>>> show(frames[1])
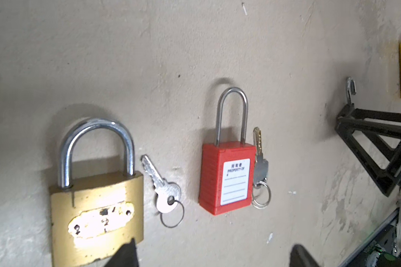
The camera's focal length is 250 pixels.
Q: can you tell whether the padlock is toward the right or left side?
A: left
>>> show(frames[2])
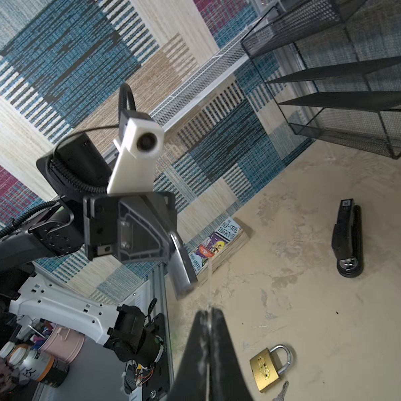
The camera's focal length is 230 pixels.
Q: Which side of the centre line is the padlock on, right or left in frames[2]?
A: right
